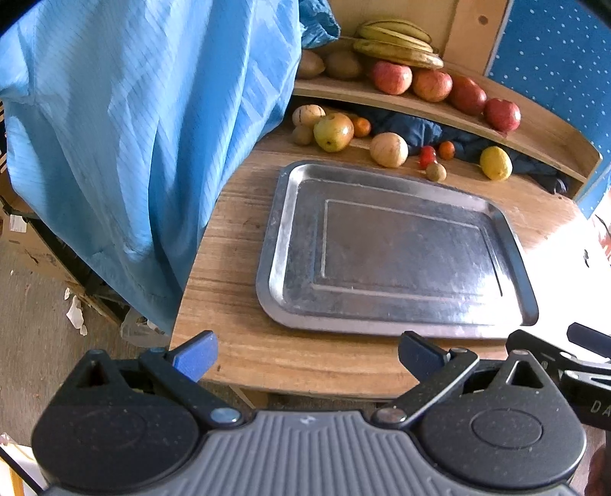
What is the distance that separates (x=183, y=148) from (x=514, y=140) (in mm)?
507

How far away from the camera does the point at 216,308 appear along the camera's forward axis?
0.705 feet

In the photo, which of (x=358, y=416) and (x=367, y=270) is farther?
(x=367, y=270)

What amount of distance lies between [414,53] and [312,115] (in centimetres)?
17.7

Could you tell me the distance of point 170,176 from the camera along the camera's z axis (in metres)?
0.25

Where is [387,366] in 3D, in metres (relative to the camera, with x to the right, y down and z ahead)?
(0.061, 0.080, 0.203)

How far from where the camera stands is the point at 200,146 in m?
0.25

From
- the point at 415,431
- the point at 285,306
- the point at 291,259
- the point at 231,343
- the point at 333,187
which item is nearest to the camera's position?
the point at 415,431

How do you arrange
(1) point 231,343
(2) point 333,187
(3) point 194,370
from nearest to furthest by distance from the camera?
(3) point 194,370, (1) point 231,343, (2) point 333,187

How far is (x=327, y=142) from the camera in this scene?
1.102 ft

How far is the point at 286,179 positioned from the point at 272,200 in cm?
2.7

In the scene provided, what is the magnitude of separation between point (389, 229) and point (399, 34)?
30.9 cm

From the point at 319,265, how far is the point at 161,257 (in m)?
0.20

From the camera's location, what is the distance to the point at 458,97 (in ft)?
1.16

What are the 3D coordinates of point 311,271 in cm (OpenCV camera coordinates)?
(0.2, 0.6, 25.1)

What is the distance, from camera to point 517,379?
0.07 meters

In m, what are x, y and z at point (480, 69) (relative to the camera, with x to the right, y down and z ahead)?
(0.312, -0.354, 0.351)

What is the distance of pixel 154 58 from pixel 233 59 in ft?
0.30

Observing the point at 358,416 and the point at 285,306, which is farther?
the point at 285,306

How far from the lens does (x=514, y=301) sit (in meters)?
0.25

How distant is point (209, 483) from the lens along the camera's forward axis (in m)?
0.04

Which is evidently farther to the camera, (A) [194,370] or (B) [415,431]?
(A) [194,370]

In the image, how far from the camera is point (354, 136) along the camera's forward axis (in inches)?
15.34
